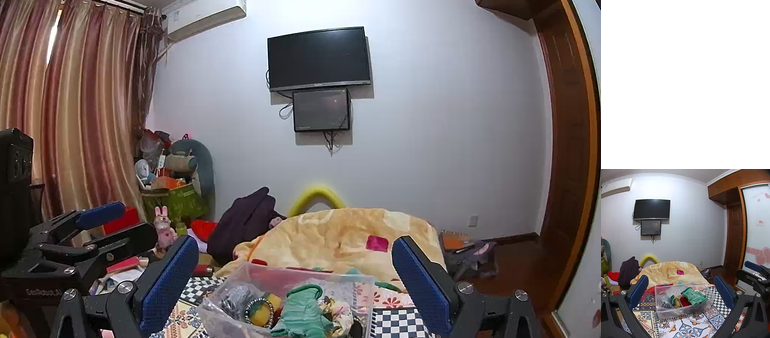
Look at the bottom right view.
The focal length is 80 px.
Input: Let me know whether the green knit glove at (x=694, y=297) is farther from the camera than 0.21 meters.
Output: Yes.
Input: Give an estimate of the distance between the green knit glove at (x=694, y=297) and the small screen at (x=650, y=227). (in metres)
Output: Best guess: 1.43 meters.
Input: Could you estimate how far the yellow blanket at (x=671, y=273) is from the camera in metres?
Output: Roughly 0.84 meters from the viewpoint.
